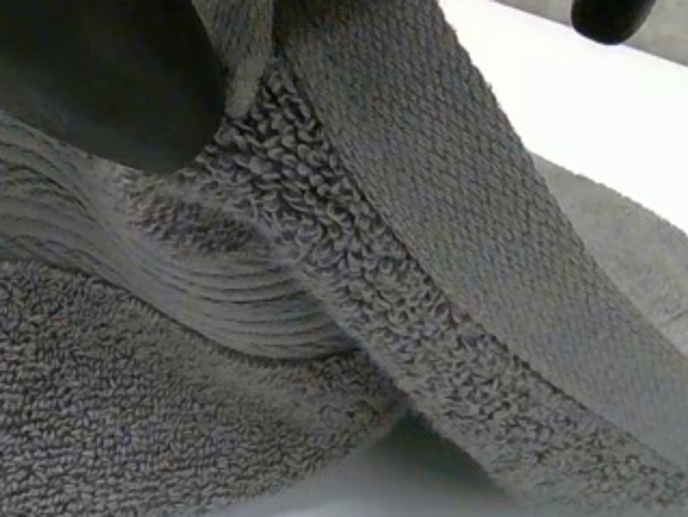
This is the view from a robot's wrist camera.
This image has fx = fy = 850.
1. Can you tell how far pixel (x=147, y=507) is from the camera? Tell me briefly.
The depth of pixel (x=147, y=507) is 19.1 centimetres.
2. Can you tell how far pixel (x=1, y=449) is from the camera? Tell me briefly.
The depth of pixel (x=1, y=449) is 17.2 centimetres.
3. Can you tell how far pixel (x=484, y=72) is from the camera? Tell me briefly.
The depth of pixel (x=484, y=72) is 60.1 centimetres.
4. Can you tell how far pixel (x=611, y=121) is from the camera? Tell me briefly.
The depth of pixel (x=611, y=121) is 55.7 centimetres.
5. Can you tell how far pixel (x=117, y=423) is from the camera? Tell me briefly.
The depth of pixel (x=117, y=423) is 18.4 centimetres.
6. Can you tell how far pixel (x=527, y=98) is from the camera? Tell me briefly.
The depth of pixel (x=527, y=98) is 56.5 centimetres.
